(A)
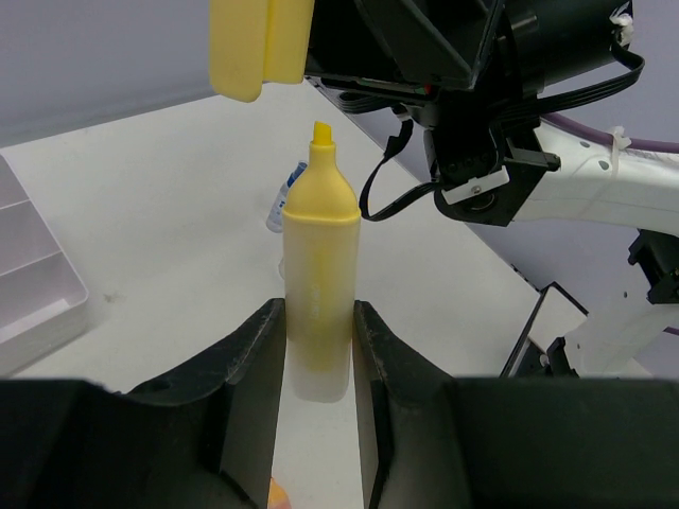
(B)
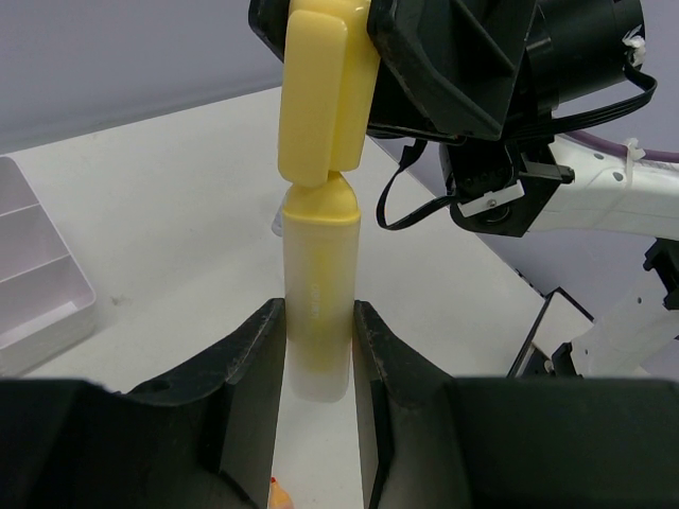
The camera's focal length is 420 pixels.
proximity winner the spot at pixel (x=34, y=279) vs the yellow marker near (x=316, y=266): the yellow marker near (x=316, y=266)
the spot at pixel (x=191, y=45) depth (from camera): 66.4 centimetres
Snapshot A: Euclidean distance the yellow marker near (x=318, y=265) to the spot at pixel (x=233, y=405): 5.8 centimetres
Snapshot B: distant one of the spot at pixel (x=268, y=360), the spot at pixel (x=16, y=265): the spot at pixel (x=16, y=265)
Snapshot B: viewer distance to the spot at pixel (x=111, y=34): 55.1 centimetres
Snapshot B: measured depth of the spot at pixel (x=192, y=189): 62.4 centimetres
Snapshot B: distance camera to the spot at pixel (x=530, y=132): 24.4 centimetres
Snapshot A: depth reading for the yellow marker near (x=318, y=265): 12.5 centimetres
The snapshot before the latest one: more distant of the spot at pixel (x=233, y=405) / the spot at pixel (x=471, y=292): the spot at pixel (x=471, y=292)
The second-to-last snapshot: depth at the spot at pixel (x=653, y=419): 3.3 centimetres
